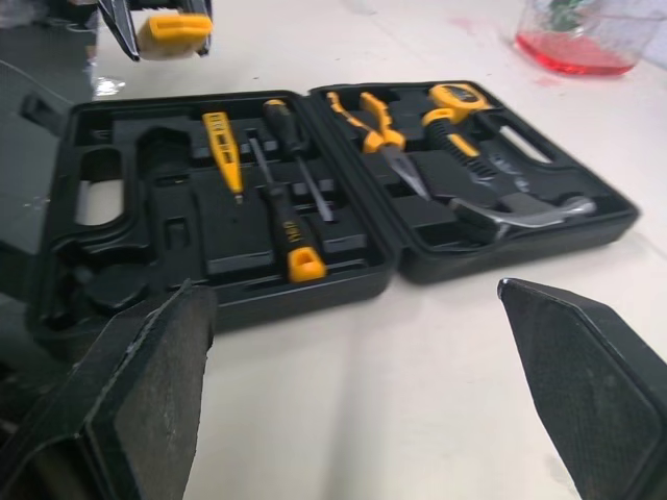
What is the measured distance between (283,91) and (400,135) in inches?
4.55

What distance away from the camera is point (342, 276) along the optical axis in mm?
220

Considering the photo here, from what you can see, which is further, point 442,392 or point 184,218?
point 184,218

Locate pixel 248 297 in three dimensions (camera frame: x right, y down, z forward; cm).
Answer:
(-4.1, 2.4, 20.5)

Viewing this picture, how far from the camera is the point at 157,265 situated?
235 mm

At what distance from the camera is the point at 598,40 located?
54.5 cm

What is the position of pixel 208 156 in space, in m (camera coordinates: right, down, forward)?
(-0.090, -0.068, 0.304)

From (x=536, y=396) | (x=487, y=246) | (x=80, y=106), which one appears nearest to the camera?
(x=536, y=396)

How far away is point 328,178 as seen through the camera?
0.30m

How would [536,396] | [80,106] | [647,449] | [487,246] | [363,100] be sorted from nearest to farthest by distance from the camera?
1. [647,449]
2. [536,396]
3. [487,246]
4. [80,106]
5. [363,100]

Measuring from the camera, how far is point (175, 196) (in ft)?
0.91

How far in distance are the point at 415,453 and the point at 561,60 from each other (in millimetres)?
581

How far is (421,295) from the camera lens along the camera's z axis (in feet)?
0.81

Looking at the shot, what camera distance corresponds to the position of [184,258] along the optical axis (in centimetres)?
23.9

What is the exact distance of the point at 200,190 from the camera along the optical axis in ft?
0.88

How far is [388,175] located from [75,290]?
0.690 feet

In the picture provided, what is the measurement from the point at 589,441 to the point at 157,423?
7.0cm

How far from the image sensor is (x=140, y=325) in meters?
0.07

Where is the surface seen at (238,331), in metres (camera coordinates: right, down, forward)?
(-0.049, 0.044, 0.220)

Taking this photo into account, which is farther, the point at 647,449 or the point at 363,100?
the point at 363,100

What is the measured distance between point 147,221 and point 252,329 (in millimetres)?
95

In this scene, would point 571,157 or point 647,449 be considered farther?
point 571,157

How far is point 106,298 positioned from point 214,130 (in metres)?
0.16
